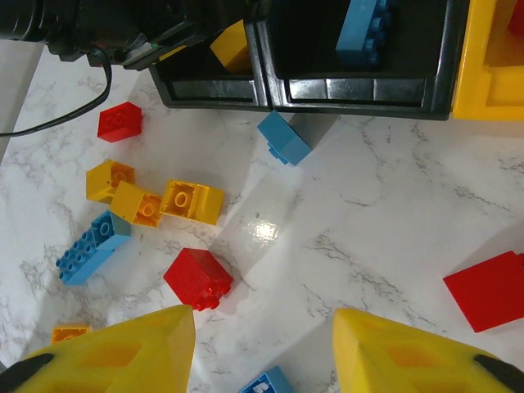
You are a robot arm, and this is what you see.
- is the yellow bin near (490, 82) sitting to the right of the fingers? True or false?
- true
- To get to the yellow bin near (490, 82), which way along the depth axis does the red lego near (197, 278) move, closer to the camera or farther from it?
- closer
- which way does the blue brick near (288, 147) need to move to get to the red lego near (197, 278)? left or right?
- left
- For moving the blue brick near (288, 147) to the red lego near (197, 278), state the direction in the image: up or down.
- down
